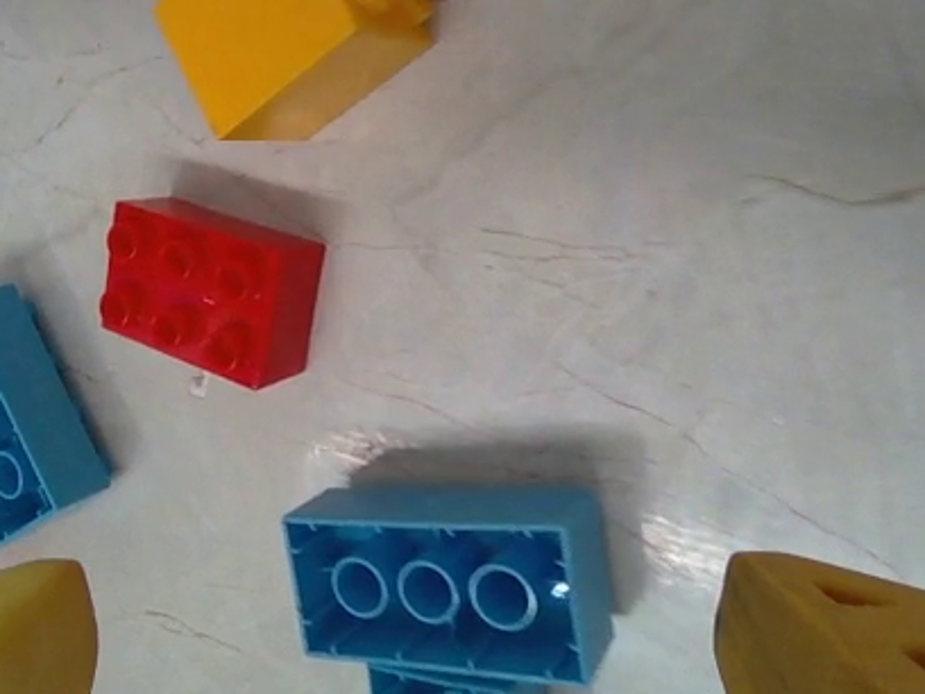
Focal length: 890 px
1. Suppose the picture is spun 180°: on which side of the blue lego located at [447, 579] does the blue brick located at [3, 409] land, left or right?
Right
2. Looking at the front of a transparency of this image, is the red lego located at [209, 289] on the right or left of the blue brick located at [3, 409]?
Right
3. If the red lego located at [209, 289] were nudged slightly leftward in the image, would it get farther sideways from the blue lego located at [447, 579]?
Yes
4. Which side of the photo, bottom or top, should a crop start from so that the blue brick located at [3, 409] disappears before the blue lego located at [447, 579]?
Top
